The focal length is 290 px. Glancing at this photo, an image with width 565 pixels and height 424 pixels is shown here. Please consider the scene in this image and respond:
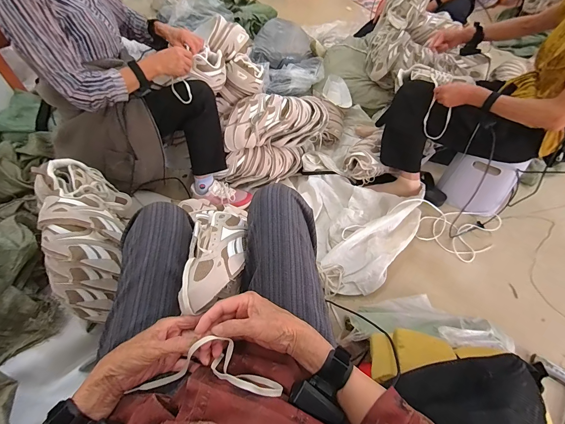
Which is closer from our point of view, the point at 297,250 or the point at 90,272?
the point at 297,250

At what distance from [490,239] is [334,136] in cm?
70.1

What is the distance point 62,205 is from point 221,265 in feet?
1.26

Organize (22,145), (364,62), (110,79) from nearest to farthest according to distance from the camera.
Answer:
(110,79)
(22,145)
(364,62)

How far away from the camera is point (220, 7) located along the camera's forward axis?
6.039ft

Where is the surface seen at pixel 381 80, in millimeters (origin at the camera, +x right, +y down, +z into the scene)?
(466, -617, 1348)

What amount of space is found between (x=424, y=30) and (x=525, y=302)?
112.3 cm

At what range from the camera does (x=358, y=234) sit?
3.088 ft

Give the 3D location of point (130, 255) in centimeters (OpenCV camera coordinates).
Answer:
(-26.5, 7.7, 49.9)

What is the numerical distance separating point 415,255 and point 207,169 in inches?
30.35

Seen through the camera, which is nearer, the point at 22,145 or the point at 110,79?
the point at 110,79

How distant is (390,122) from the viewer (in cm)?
101.6

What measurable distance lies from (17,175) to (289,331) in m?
1.02

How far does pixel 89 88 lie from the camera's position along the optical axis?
0.71 metres

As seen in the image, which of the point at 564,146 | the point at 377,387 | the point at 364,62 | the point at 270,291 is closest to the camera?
the point at 377,387

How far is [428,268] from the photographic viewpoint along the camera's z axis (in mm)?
927

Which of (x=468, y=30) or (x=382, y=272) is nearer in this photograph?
(x=382, y=272)

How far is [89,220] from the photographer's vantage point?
0.60 meters

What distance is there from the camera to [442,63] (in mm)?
1216

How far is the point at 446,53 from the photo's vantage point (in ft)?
3.99

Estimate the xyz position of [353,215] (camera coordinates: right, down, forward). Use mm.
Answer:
(246, 13, 988)

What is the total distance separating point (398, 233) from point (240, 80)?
74.3 centimetres

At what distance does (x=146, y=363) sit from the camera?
0.38 metres
